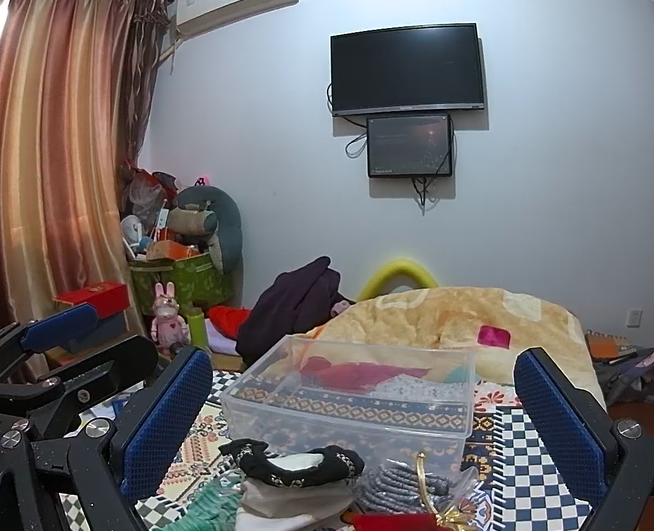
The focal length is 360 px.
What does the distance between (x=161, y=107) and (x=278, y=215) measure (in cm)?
117.5

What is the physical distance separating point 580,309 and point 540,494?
5.326 ft

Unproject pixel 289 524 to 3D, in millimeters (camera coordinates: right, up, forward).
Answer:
(-34, -202, 229)

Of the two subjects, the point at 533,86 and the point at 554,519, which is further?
the point at 533,86

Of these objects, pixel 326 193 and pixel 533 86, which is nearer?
pixel 533 86

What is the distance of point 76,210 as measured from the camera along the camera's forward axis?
1585 millimetres

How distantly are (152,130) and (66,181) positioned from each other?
812 mm

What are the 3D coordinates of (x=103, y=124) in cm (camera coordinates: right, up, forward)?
(-131.5, 78.8, 168.4)

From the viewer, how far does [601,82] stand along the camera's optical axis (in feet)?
3.916

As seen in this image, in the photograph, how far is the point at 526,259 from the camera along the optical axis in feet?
5.027

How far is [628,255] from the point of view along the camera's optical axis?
132.5 centimetres

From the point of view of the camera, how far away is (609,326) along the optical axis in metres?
1.429

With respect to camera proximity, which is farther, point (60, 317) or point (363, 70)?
point (363, 70)

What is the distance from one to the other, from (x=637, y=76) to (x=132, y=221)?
289.4 cm

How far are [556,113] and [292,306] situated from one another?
144.5cm

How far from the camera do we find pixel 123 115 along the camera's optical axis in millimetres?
1881

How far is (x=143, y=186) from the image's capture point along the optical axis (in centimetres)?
197.9

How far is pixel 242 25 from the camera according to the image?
178.4 cm

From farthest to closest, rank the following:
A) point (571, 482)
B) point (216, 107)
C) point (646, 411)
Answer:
point (216, 107) > point (646, 411) > point (571, 482)

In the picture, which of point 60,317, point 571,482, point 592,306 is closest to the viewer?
point 571,482

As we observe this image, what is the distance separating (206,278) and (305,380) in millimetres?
1502

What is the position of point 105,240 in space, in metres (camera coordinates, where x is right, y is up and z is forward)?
(-1.214, 0.125, 1.706)

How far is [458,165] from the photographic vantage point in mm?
1559
